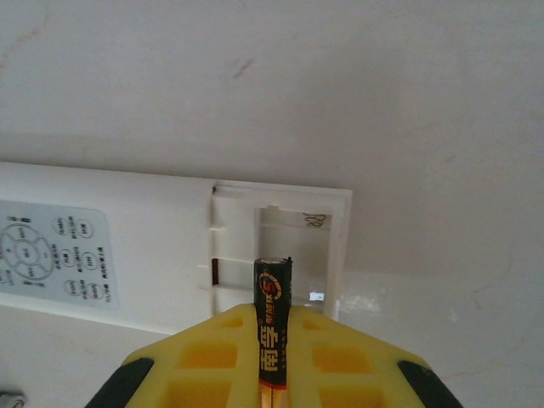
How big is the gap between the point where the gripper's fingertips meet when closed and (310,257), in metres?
0.02

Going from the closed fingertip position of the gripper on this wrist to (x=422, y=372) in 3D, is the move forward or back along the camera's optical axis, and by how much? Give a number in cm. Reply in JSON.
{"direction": "back", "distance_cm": 3.4}

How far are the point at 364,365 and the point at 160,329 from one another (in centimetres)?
6.9

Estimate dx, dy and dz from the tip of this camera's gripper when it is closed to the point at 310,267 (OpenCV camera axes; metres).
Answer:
(0.011, -0.014, 0.007)

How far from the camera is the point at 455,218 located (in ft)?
0.31

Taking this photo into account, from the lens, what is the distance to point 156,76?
10.1cm

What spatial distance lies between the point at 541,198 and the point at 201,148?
9.7 cm

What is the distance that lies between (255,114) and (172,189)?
3.2 cm

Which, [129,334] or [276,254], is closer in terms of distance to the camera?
[276,254]

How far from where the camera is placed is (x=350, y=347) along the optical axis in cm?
7.0

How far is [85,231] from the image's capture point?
0.10 m

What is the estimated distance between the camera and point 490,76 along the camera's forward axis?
0.272ft

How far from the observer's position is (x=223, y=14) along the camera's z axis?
92 millimetres

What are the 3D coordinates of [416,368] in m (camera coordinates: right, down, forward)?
(0.027, 0.030, 0.061)

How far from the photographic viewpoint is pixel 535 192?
89 millimetres

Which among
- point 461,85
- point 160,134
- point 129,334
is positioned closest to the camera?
point 461,85

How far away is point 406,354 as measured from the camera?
0.215 feet

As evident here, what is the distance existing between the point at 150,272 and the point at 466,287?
9.6cm

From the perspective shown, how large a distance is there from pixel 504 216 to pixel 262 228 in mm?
68

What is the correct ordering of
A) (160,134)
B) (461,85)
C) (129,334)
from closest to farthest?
(461,85)
(160,134)
(129,334)

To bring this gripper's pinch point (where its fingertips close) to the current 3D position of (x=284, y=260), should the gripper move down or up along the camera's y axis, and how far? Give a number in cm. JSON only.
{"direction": "up", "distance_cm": 1.9}

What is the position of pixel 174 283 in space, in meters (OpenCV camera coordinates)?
(-0.029, 0.024, 0.101)

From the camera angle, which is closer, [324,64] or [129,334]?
[324,64]

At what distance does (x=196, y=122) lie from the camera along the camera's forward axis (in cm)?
10.3

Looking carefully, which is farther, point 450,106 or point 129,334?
point 129,334

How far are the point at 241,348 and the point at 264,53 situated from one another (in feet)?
0.25

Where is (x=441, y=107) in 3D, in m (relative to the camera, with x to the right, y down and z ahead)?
(0.045, -0.025, 0.087)
